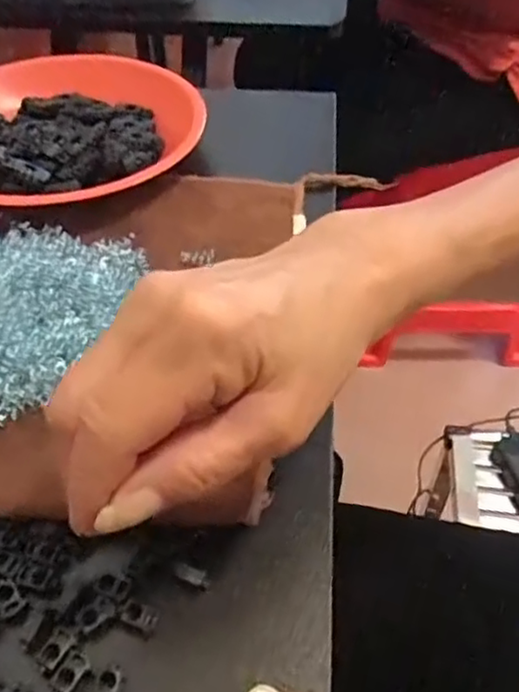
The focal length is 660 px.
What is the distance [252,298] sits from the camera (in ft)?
0.681

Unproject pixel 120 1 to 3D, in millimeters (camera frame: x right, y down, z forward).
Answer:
(-137, -340, 640)

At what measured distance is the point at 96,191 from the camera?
0.384 m

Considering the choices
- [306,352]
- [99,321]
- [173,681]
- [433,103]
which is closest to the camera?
[306,352]

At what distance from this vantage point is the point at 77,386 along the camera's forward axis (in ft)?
0.682

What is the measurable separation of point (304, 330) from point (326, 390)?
21 millimetres

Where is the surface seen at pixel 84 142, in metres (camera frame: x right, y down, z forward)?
(-0.109, -0.127, 0.409)

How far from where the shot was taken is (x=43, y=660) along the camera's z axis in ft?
0.818

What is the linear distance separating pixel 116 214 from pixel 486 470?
1.863 ft

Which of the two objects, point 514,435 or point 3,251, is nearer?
point 3,251

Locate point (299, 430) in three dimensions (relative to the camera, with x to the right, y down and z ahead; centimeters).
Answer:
(1.3, 2.7, 21.1)

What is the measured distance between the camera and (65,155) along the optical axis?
0.407m

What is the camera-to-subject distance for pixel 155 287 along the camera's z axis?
0.692 ft

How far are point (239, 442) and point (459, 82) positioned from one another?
2.652 feet

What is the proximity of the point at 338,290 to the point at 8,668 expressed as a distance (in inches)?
7.07

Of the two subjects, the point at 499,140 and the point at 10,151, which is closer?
the point at 10,151

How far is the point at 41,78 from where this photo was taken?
48.6cm

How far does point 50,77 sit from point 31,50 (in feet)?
0.825

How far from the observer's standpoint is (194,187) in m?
0.431

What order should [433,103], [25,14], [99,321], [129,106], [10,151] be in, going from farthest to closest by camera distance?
[433,103]
[25,14]
[129,106]
[10,151]
[99,321]

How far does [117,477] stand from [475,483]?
25.96 inches

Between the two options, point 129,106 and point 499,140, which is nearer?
point 129,106

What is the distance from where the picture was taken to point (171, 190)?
42.9 cm
